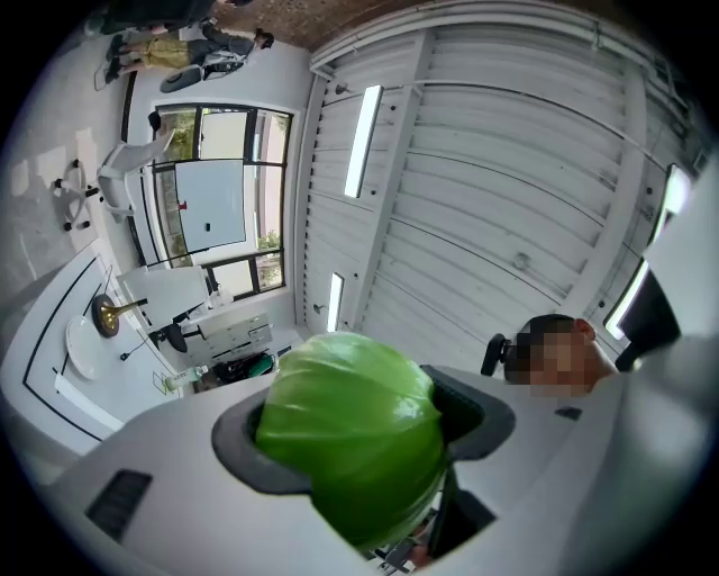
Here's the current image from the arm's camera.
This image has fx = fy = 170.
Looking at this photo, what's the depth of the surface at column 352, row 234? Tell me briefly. The distance between the lens and the surface at column 352, row 234 is 2326 millimeters.
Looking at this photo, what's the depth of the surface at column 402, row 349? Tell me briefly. The distance between the lens and the surface at column 402, row 349 is 2275 millimeters.
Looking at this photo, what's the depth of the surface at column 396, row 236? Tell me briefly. The distance between the lens and the surface at column 396, row 236 is 1861 millimeters.
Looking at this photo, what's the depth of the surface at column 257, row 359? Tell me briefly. The distance between the lens and the surface at column 257, row 359 is 3511 millimeters.
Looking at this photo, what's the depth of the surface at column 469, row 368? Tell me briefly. The distance between the lens and the surface at column 469, row 368 is 1639 millimeters.
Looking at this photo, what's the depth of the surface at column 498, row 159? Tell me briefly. The distance between the lens and the surface at column 498, row 159 is 942 millimeters.
